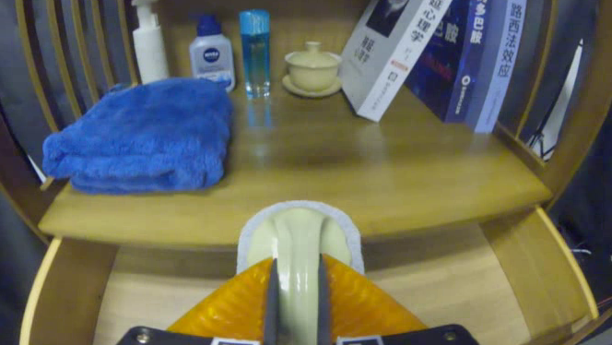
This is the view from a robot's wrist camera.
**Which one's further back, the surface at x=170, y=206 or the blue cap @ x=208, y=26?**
blue cap @ x=208, y=26

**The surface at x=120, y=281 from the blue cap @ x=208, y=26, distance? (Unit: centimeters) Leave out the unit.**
39.4

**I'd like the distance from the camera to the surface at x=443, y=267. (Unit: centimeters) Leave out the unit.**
32.7

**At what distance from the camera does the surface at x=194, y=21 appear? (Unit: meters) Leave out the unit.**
0.396

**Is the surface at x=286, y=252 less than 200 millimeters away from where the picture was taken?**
Yes.

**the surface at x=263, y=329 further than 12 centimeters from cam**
No.

